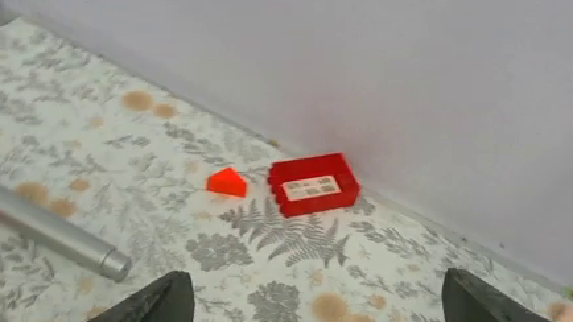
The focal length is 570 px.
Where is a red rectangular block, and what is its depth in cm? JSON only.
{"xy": [314, 185], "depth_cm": 71.0}
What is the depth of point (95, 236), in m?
0.590
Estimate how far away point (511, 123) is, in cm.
61.5
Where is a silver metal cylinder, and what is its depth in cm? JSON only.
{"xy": [27, 217], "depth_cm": 58.3}
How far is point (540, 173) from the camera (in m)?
0.642
